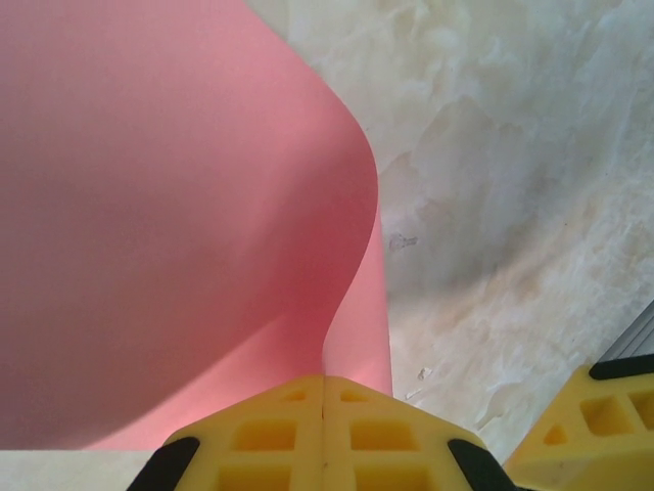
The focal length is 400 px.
What's the range from the camera to the paper near <175, 225>?
Answer:
9.0 centimetres
What is the depth value of the spot at <435, 367>?
Answer:
18.8 centimetres
I'm trying to figure out if the spot at <609, 418> or the spot at <387, 222> is closer to the camera. Which?
Answer:
the spot at <609, 418>
Distance from the paper near <175, 225> to the spot at <435, 367>?
Answer:
14.4 centimetres
distance from camera to the spot at <203, 301>?
Answer:
10.0 centimetres
Is the spot at <15, 221> more distant from the camera than 9.3 centimetres? (yes/no)
Answer:
no
Between the spot at <148, 353> and the spot at <15, 221>, what's the distance?
Answer:
4.1 centimetres
